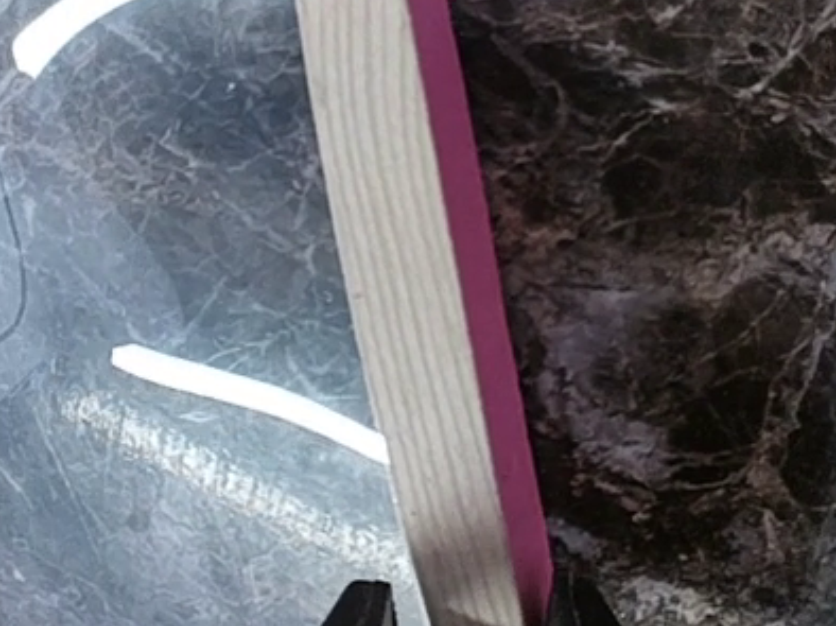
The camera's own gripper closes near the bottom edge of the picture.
the pane lateral position vs fingertips: left 0.09 meters
